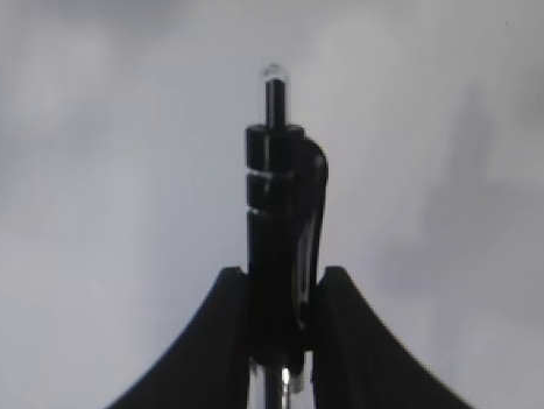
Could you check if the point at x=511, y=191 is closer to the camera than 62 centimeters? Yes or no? Yes.
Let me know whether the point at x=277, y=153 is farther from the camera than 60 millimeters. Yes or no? Yes.
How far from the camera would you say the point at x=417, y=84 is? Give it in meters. 0.243
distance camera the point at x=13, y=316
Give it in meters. 0.242
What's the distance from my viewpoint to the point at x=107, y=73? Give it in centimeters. 22.9
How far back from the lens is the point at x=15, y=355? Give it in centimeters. 24.5
